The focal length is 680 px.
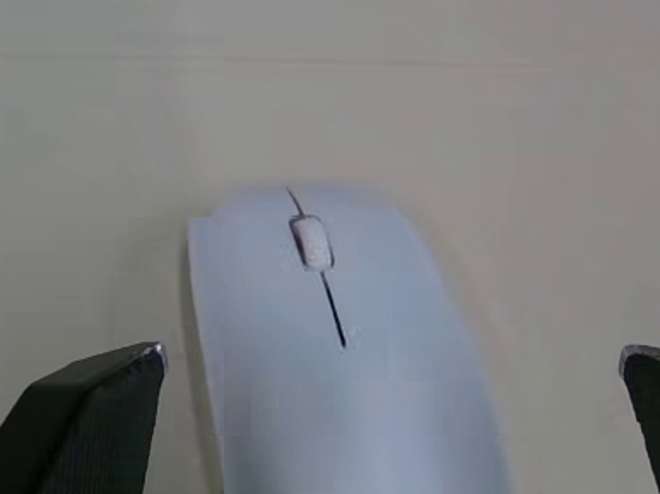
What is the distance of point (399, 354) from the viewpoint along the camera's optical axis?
14.4 centimetres

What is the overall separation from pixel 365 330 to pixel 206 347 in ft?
0.114

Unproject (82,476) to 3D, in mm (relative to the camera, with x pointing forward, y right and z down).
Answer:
(69, -26, 24)

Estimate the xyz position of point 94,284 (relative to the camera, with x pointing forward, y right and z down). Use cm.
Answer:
(16.5, -5.7, 0.9)

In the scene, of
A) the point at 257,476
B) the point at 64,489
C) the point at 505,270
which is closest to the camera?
the point at 64,489

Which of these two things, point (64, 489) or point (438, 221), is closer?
point (64, 489)

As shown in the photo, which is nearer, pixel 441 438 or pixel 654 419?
pixel 654 419

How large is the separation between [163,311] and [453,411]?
72 mm

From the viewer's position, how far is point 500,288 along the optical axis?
178 mm

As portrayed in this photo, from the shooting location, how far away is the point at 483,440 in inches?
5.56

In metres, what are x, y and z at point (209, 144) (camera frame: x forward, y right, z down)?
(0.201, -0.035, -0.030)

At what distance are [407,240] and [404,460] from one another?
0.200ft

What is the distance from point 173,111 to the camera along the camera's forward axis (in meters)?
0.209

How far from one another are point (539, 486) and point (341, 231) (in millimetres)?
74

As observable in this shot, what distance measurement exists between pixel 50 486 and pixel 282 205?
116mm

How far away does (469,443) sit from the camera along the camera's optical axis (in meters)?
0.138

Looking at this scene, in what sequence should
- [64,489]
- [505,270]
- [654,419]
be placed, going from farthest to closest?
[505,270]
[654,419]
[64,489]

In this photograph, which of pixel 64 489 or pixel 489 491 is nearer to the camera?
pixel 64 489

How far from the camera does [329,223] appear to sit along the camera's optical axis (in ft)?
0.550

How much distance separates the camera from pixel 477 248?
18.6 centimetres

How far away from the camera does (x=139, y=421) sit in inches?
3.48

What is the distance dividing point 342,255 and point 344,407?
1.59 inches

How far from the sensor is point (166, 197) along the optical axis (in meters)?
0.185
